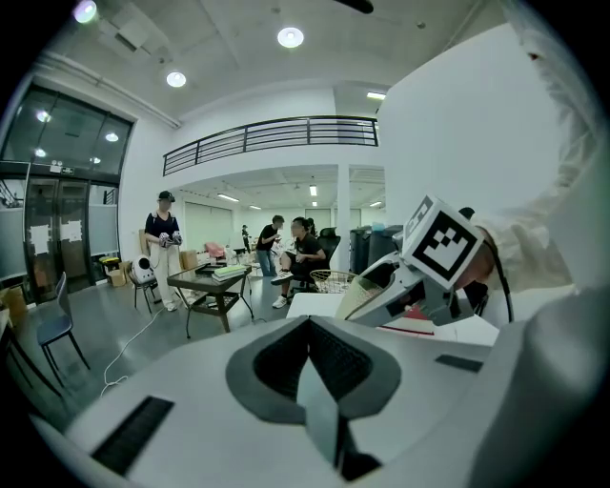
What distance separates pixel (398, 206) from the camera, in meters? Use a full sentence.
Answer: Looking through the camera, pixel (398, 206) is about 2.16 meters away.
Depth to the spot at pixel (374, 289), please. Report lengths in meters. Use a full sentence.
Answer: The estimated depth of the spot at pixel (374, 289) from the camera is 0.22 meters.
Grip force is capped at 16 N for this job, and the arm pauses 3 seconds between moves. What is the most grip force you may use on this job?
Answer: You may use at most 16 N of grip force.
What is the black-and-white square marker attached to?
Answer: The other gripper on the right
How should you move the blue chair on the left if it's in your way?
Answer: Grip it firmly by the backrest and slide it slowly, keeping its legs clear of the white cable on the floor.
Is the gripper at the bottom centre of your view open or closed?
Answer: It looks closed, with its jaws meeting in the middle.
